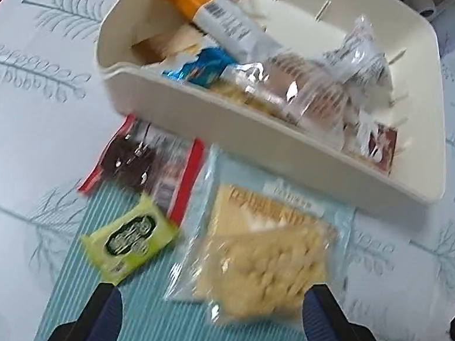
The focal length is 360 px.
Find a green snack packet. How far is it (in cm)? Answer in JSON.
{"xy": [127, 243], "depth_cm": 26.9}
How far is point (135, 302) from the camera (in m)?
0.279
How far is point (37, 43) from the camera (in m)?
0.315
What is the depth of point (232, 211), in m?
0.288
